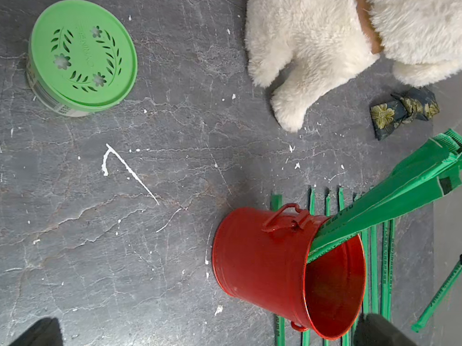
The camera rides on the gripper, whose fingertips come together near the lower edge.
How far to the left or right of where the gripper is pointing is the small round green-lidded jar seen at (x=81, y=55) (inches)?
3.3 to the left
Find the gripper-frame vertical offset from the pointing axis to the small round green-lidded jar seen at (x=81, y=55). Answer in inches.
2.2 up
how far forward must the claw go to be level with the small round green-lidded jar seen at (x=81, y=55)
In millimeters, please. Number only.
148
